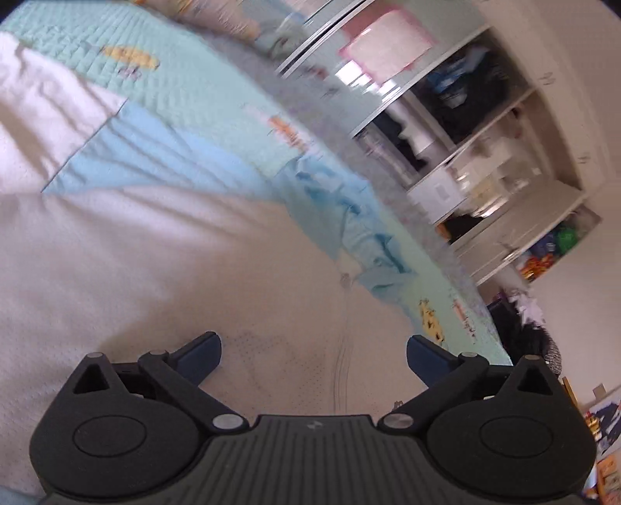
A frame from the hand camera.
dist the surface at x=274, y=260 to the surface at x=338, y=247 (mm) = 110
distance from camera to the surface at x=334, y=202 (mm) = 370
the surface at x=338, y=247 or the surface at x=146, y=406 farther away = surface at x=338, y=247
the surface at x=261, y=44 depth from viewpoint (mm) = 1684
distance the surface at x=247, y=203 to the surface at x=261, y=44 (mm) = 2226
